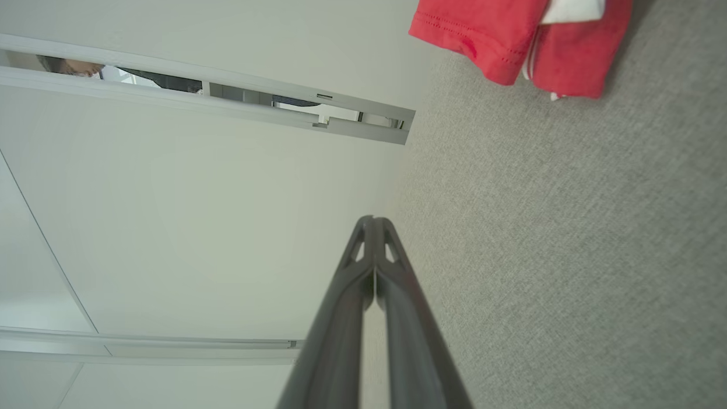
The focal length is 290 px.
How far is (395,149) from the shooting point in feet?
2.517

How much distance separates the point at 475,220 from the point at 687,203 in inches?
4.89

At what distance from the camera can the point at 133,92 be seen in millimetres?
633

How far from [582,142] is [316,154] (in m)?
0.668

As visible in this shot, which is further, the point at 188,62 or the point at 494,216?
the point at 188,62

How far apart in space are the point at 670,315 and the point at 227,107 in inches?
30.16

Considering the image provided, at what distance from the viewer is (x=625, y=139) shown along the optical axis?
123mm

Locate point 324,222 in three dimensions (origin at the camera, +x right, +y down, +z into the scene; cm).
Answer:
(-12.0, 5.5, 88.9)

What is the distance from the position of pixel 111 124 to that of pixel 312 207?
530 mm

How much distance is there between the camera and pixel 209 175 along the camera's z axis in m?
0.766

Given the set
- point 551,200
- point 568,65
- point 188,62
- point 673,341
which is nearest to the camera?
point 673,341

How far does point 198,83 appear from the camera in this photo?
2.088 ft

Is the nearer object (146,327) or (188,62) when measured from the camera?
(188,62)

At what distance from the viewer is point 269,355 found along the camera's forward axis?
1.260 m

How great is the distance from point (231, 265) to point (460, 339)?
90.3cm

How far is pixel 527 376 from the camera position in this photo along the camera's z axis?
0.534 feet

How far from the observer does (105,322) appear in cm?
106.3

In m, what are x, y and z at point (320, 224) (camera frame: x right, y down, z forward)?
(-0.131, 0.061, 0.893)

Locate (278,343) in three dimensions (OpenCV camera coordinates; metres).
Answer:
(-0.367, 0.602, 1.253)

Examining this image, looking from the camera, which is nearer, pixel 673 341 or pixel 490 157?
pixel 673 341

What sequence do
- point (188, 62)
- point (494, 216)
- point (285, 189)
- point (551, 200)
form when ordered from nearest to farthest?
point (551, 200)
point (494, 216)
point (188, 62)
point (285, 189)

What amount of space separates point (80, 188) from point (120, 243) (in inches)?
7.73

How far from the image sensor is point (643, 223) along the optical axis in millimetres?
115
